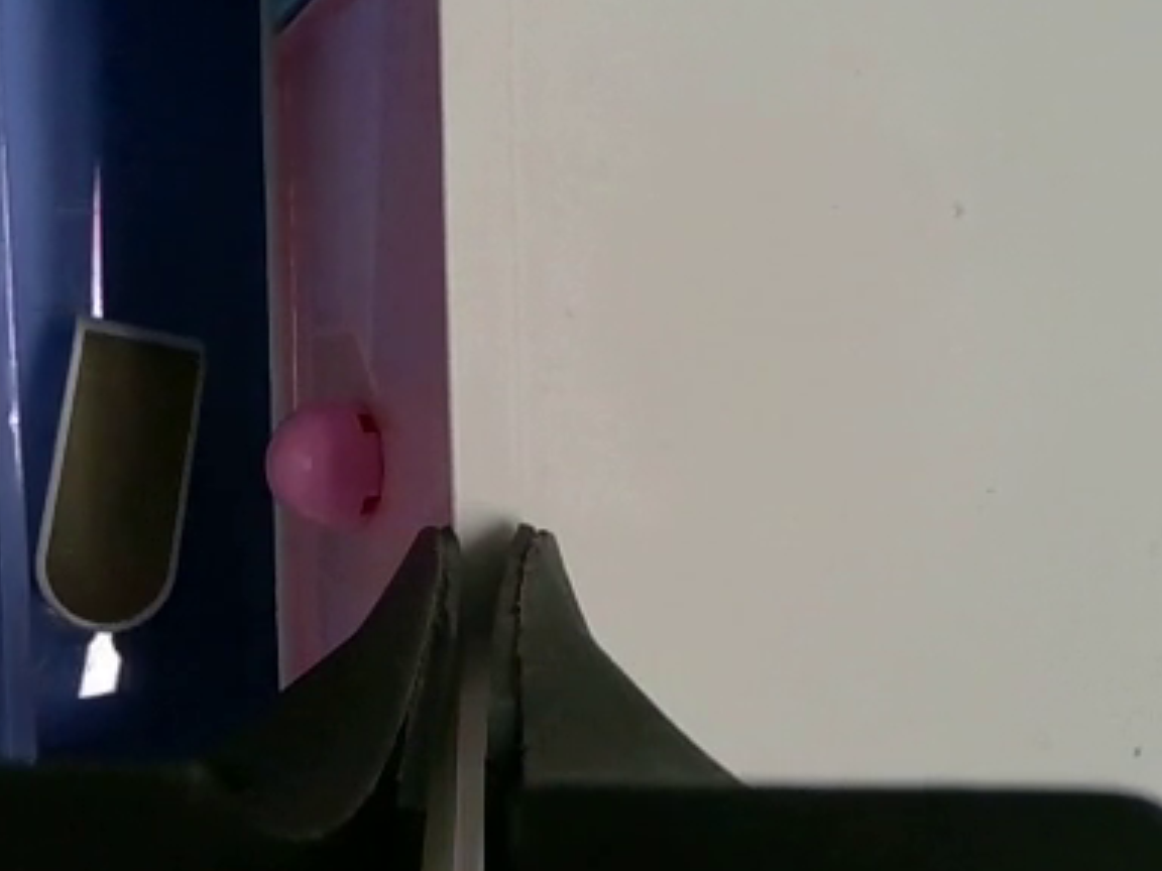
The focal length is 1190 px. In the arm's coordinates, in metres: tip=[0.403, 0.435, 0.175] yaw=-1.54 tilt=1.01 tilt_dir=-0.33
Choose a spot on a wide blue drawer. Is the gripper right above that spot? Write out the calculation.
Wide blue drawer: pixel (146, 46)
Going straight down, the gripper lands at: (204, 509)
Error right in the picture ≈ -0.016 m
Error up in the picture ≈ 0.106 m
Picture right, in the arm's axes = (cos(yaw), sin(yaw)) = (cos(-1.54), sin(-1.54)) = (0.031, -1.000)
Picture up, in the arm's axes = (-sin(yaw), cos(yaw)) = (1.000, 0.031)
Move = error right × picture right + error up × picture up = -0.016 × (0.031, -1.000) + 0.106 × (1.000, 0.031) = (0.106, 0.019) m
Goal = tip + move = (0.403, 0.435) + (0.106, 0.019) = (0.509, 0.454) m
Length of the move = √(0.106² + 0.019²) = 0.108 m
Lined up (within 0.02 m)? 0.108 ≥ 0.02, so no
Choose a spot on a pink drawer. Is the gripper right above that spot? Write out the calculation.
Pink drawer: pixel (358, 198)
Going straight down, the gripper lands at: (204, 509)
Error right in the picture ≈ -0.009 m, ignoring height (the point only appears right of the landing spot because of the viewpoint)
Error up in the picture ≈ 0.049 m
Picture right, in the arm's axes = (cos(yaw), sin(yaw)) = (cos(-1.54), sin(-1.54)) = (0.031, -1.000)
Picture up, in the arm's axes = (-sin(yaw), cos(yaw)) = (1.000, 0.031)
Move = error right × picture right + error up × picture up = -0.009 × (0.031, -1.000) + 0.049 × (1.000, 0.031) = (0.049, 0.011) m
Goal = tip + move = (0.403, 0.435) + (0.049, 0.011) = (0.452, 0.446) m
Length of the move = √(0.049² + 0.011²) = 0.050 m
Lined up (within 0.02 m)? 0.050 ≥ 0.02, so no
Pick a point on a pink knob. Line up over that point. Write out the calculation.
Pink knob: pixel (328, 461)
Going straight down, the gripper lands at: (204, 509)
Error right in the picture ≈ -0.013 m, ignoring height (the point only appears right of the landing spot because of the viewpoint)
Error up in the picture ≈ 0.012 m
Picture right, in the arm's axes = (cos(yaw), sin(yaw)) = (cos(-1.54), sin(-1.54)) = (0.031, -1.000)
Picture up, in the arm's axes = (-sin(yaw), cos(yaw)) = (1.000, 0.031)
Move = error right × picture right + error up × picture up = -0.013 × (0.031, -1.000) + 0.012 × (1.000, 0.031) = (0.012, 0.013) m
Goal = tip + move = (0.403, 0.435) + (0.012, 0.013) = (0.415, 0.448) m
Length of the move = √(0.012² + 0.013²) = 0.018 m
Lined up before moving (within 0.02 m)? 0.018 < 0.02, so yes
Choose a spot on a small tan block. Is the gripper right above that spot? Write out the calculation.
Small tan block: pixel (125, 476)
Going straight down, the gripper lands at: (204, 509)
Error right in the picture ≈ -0.018 m
Error up in the picture ≈ 0.008 m
Picture right, in the arm's axes = (cos(yaw), sin(yaw)) = (cos(-1.54), sin(-1.54)) = (0.031, -1.000)
Picture up, in the arm's axes = (-sin(yaw), cos(yaw)) = (1.000, 0.031)
Move = error right × picture right + error up × picture up = -0.018 × (0.031, -1.000) + 0.008 × (1.000, 0.031) = (0.007, 0.018) m
Goal = tip + move = (0.403, 0.435) + (0.007, 0.018) = (0.410, 0.453) m
Length of the move = √(0.007² + 0.018²) = 0.019 m
Lined up (within 0.02 m)? 0.019 < 0.02, so yes
